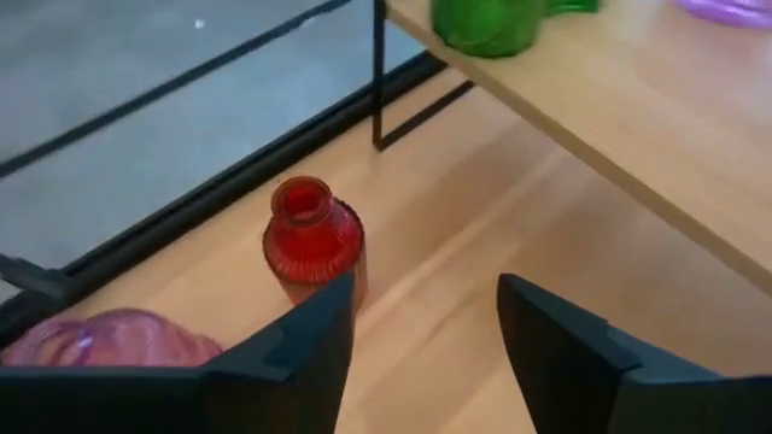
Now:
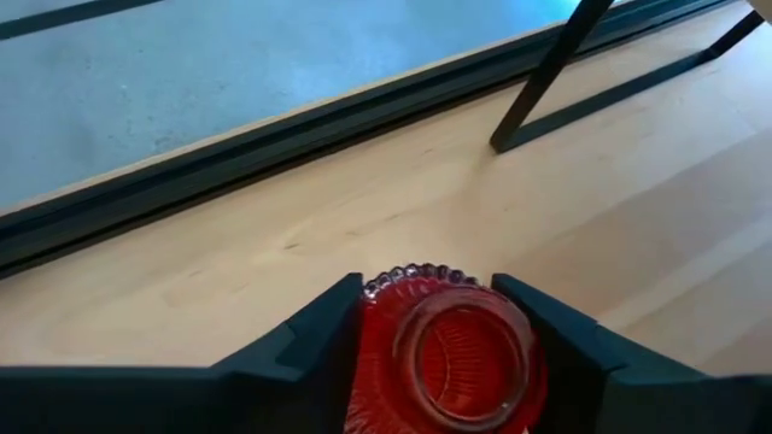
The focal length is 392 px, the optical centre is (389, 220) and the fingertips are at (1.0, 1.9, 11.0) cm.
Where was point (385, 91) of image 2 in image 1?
[304, 126]
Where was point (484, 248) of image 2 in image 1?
[387, 203]
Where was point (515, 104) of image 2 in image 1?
[373, 125]
